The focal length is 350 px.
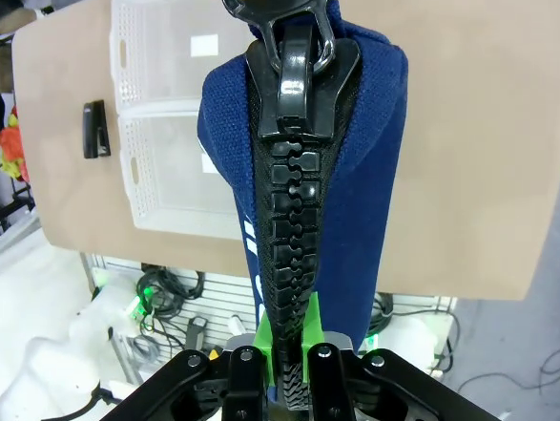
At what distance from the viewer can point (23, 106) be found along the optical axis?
671mm

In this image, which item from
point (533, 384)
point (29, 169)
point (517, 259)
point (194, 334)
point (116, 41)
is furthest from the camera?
point (533, 384)

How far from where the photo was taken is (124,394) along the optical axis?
1.139m

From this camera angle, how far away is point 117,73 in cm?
51.1

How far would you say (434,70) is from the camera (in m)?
0.460

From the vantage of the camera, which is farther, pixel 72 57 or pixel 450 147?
pixel 72 57

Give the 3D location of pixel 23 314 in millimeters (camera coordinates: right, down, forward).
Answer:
(-1444, 573, 1502)

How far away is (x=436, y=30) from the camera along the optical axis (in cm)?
43.4

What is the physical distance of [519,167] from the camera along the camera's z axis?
0.477 meters

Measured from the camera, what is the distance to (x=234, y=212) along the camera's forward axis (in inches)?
25.19

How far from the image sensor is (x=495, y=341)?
1.599m

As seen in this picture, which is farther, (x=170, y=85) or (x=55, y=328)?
(x=55, y=328)

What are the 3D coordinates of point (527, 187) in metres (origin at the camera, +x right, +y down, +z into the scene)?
(0.421, -0.041, 0.485)

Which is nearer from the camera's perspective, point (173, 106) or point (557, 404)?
point (173, 106)

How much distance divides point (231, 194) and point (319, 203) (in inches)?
21.51

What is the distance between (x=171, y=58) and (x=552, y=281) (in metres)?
1.940

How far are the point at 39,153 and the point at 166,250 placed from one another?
0.423 meters

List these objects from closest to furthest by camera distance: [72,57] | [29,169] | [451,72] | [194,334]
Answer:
1. [451,72]
2. [72,57]
3. [29,169]
4. [194,334]

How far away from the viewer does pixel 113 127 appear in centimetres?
63.3

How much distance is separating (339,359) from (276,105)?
0.075 metres

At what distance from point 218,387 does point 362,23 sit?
511 mm

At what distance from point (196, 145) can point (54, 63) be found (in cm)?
40.8

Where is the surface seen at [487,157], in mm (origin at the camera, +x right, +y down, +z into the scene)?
(334, -88, 487)
